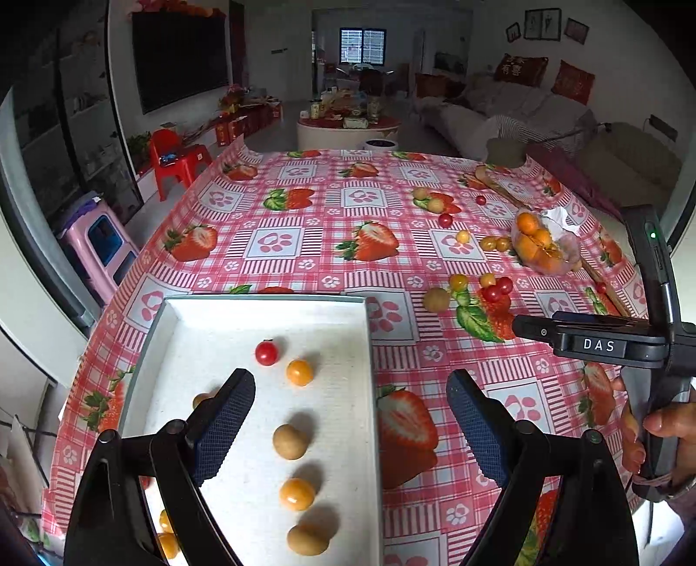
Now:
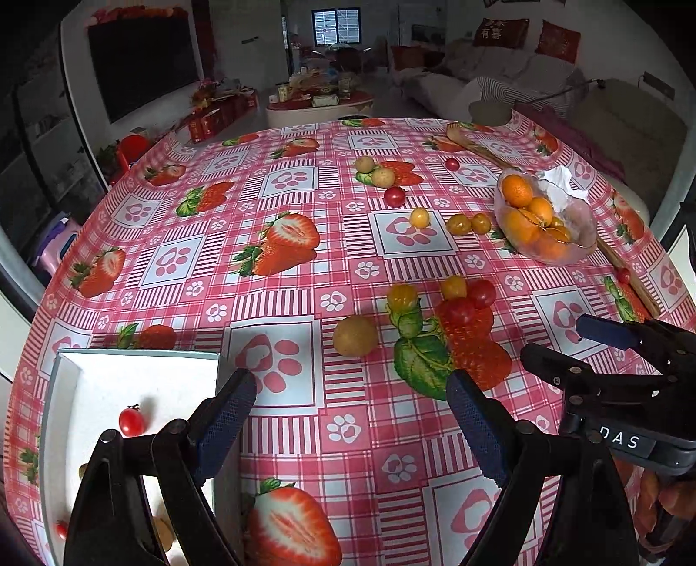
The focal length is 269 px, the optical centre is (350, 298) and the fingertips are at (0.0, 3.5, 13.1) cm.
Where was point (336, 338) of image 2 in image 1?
[427, 301]
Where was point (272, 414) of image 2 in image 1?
[386, 344]
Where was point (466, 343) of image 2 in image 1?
[495, 312]
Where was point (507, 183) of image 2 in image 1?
[521, 218]
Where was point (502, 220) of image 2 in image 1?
[516, 243]
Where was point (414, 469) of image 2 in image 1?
[475, 378]
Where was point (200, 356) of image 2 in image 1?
[349, 300]
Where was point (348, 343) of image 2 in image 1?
[439, 303]
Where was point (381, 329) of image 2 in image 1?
[447, 300]
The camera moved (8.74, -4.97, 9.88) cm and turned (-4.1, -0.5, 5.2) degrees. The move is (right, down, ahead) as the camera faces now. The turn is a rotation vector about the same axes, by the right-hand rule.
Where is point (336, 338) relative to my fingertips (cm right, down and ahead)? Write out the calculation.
Same point in image 1: (427, 301)
Lens distortion: small
Without the rotation = (427, 301) rotated by (4.1, 0.5, -5.2) degrees = (429, 275)
Disparity in x = 429 - 336 = 93 px
Pixels from centre = 429 - 350 = 79 px
Depth = (focal length × move right - pixels from centre × move ahead) / disparity = (269 × 8.74 - 79 × 9.88) / 93 = (2351.06 - 780.52) / 93 = 1570.54 / 93 = 16.9 cm
Right of the camera = (x - centre x) × depth / focal length = (336 - 350) × 16.9 / 269 = -0.9 cm
Down from the camera = (y - centre y) × depth / focal length = (338 - 298) × 16.9 / 269 = 2.5 cm
From the fingertips = (right, down, depth) - fingertips = (-0.9, 2.5, 16.9) - (0.0, 3.5, 13.1) = (-0.9, -1.0, 3.8) cm
Between the fingers? no
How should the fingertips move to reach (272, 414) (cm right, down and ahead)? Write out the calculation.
Same point in image 1: (386, 344)
Lens distortion: too large to triangulate
Depth ≈ 15.1 cm
Right of the camera ≈ -4.9 cm
Down from the camera ≈ 7.2 cm
From the fingertips = (right, down, depth) - fingertips = (-4.9, 7.2, 15.1) - (0.0, 3.5, 13.1) = (-4.9, 3.7, 2.0) cm
Between the fingers? no
